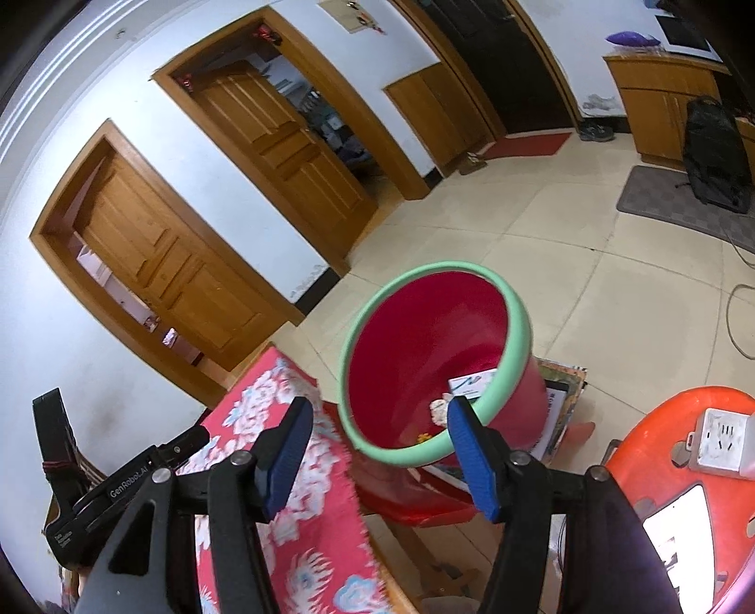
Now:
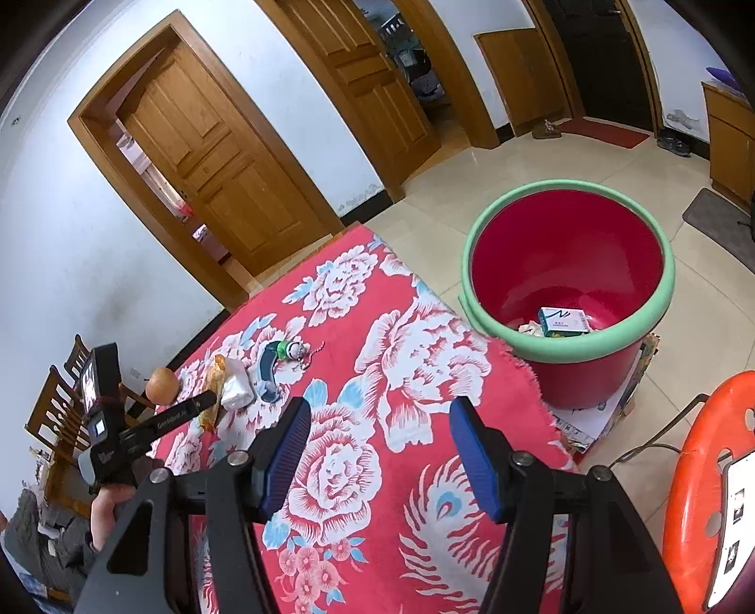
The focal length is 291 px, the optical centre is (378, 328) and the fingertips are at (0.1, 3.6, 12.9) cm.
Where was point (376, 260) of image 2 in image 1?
[275, 388]
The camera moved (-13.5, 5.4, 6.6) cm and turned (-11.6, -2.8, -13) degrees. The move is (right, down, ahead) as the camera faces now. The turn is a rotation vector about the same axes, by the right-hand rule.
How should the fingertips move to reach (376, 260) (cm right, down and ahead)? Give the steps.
In image 1: (275, 388)
Lens distortion: too large to triangulate
Depth by eye: about 35.2 cm
Right of the camera: about -0.2 cm
Down from the camera: about -8.4 cm
Offset = (right, down, depth) - fingertips = (-0.2, -8.4, 35.2) - (0.1, 3.6, 12.9) = (-0.3, -12.0, 22.3) cm
If I closed now, would that point be between the fingertips? no
